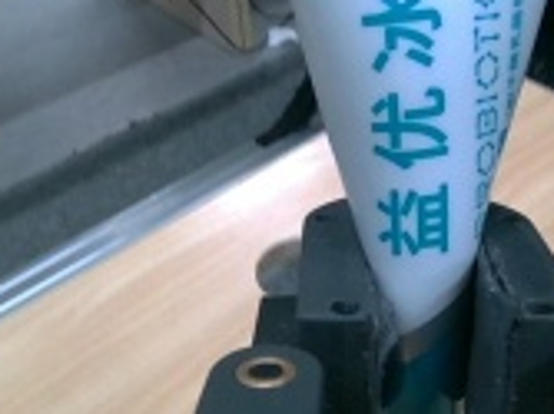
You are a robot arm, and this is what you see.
Prompt: What depth would a depth sensor at the camera report for the soft white tube at pixel (413,71)?
Response: 73 mm

Prompt: How far away does the spot at (479,91) sit from the point where this was shot?
Response: 75 mm

Prompt: which is nearer, the spot at (277,44) or the spot at (124,405)
Response: the spot at (124,405)

Prompt: Which has more distance from the camera: the spot at (283,226) or the spot at (137,395)?
Response: the spot at (283,226)

